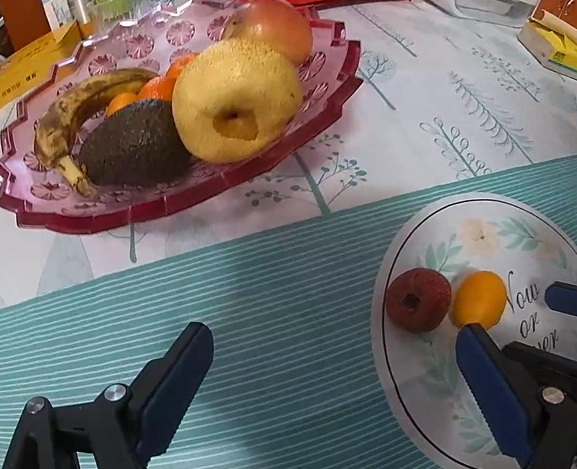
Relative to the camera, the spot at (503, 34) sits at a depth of 39.9 centimetres.
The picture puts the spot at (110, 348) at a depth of 16.1 centimetres.
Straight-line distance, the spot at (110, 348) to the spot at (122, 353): 0.9 centimetres.
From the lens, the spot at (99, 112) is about 22.7 centimetres away.
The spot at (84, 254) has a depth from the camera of 19.2 centimetres.
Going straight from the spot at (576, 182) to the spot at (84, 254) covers 43.3 centimetres.
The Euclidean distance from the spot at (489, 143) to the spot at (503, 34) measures 37.7 centimetres.
